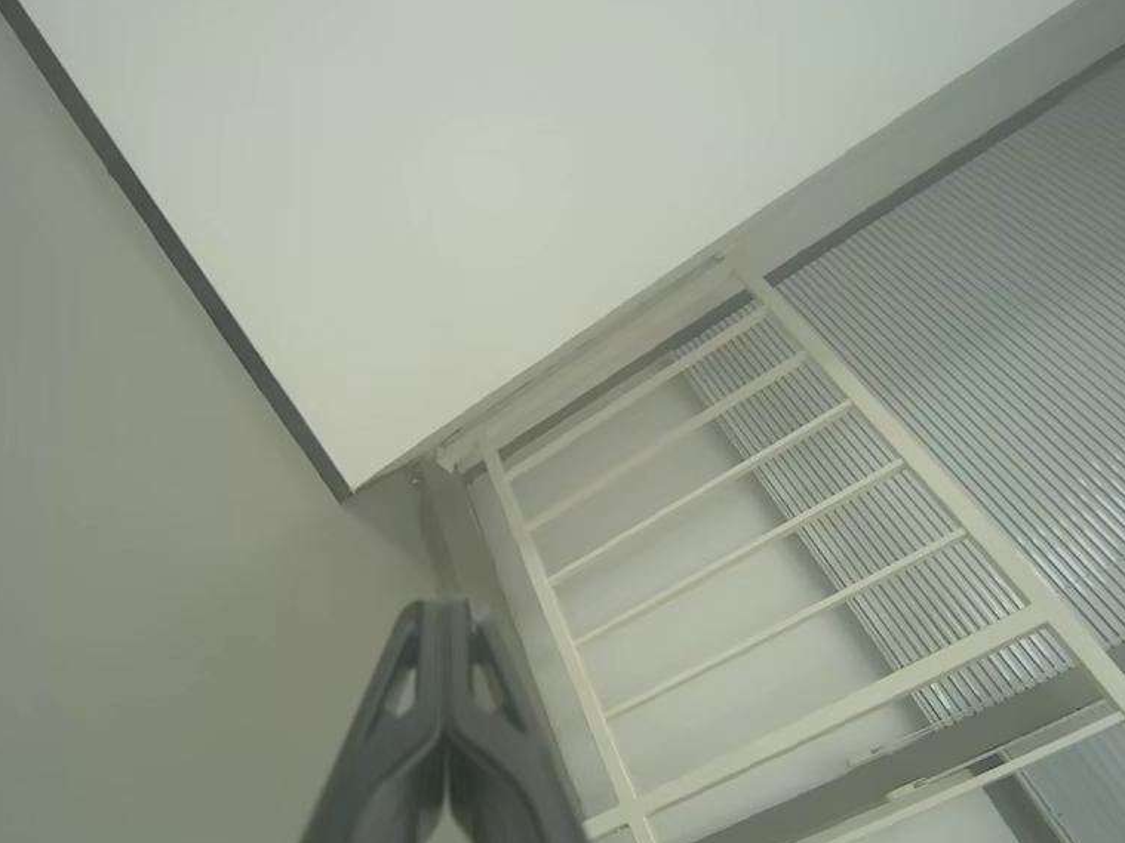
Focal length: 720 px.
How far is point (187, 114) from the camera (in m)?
1.146
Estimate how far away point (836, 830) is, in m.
1.027
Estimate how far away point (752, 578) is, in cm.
117.7
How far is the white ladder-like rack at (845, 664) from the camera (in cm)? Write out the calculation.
Actual size ≈ 68.1 cm
Opposite edges: (624, 828), (1013, 541)
Size in the image = sqrt((1013 - 624)^2 + (828 - 541)^2) = 483 px
Distance from the camera = focal length * actual size / size in the image = 720 * 68.1 / 483 = 101.5 cm
